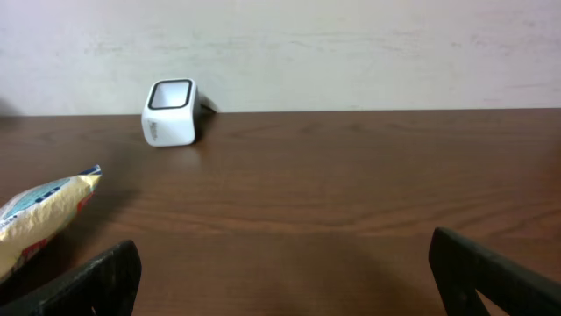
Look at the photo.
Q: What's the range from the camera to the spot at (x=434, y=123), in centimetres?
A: 53.0 cm
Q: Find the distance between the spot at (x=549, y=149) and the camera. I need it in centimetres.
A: 44.0 cm
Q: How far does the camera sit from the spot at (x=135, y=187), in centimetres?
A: 40.3 cm
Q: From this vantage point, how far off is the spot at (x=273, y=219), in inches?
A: 13.3 in
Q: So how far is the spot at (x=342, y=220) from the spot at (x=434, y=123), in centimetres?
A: 32.6 cm
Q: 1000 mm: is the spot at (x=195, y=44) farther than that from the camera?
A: no
